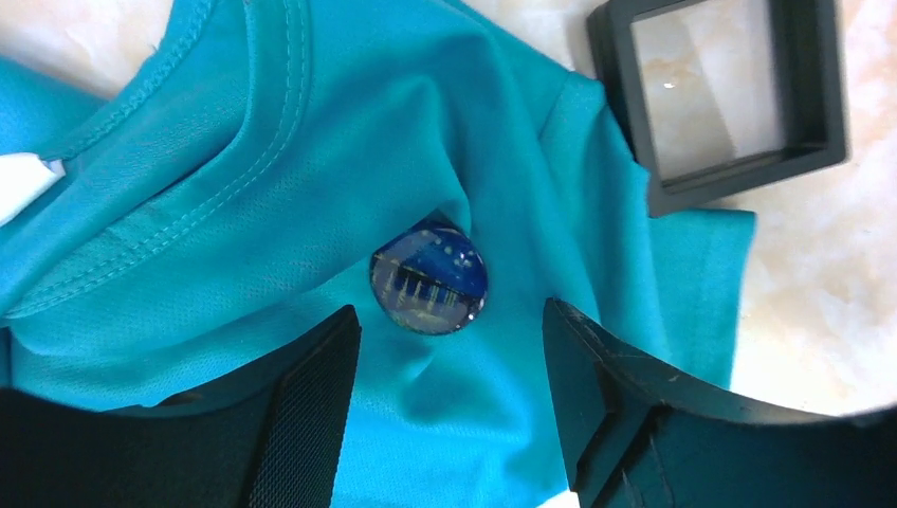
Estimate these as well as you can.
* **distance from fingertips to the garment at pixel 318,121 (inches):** 2.8
